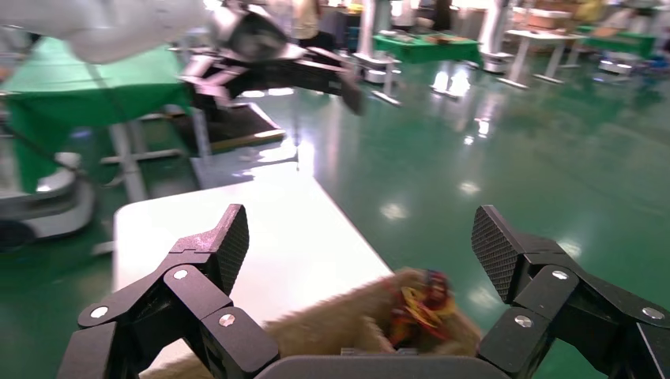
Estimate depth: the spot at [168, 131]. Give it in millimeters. Maybe 2727mm.
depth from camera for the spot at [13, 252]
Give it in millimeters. Roughly 1622mm.
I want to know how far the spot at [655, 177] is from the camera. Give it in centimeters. It's 256.3cm away.
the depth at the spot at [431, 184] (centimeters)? 235.9cm from the camera.
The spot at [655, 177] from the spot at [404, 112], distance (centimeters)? Around 204.9cm.
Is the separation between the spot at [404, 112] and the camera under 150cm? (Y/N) N.
